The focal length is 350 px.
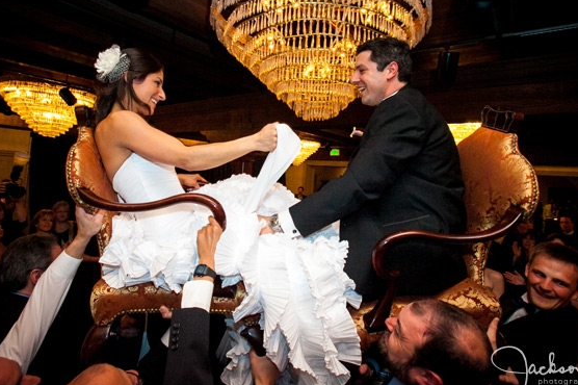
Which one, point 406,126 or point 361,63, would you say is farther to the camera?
point 361,63

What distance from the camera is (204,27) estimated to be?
386 centimetres

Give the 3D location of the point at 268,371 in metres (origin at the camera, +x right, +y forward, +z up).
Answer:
(-0.08, 1.45, -0.74)

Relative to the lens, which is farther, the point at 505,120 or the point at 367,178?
the point at 505,120

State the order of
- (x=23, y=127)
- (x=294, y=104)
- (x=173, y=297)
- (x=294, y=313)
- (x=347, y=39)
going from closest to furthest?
(x=294, y=313)
(x=173, y=297)
(x=347, y=39)
(x=294, y=104)
(x=23, y=127)

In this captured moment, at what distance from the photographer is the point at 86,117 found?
1.97 m

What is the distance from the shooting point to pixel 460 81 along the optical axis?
4667 mm

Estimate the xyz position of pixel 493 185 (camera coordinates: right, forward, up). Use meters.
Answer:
(0.97, 1.67, 0.03)

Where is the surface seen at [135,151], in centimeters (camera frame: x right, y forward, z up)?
(-72, 162, 19)

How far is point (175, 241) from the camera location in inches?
60.5

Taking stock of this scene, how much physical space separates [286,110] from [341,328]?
16.0 ft

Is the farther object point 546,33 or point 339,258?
point 546,33

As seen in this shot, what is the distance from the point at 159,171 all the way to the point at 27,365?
101 centimetres

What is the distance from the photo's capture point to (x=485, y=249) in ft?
5.90

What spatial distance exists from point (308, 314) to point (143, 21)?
3.73 m

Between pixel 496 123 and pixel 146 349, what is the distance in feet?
8.14

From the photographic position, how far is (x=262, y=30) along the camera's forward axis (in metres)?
2.35

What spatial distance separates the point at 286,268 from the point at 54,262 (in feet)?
3.79

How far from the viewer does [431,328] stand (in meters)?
1.10

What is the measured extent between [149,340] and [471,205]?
7.69 ft

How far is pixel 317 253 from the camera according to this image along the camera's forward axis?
138 centimetres

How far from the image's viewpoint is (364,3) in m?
2.01

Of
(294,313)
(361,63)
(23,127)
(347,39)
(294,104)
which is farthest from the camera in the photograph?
(23,127)
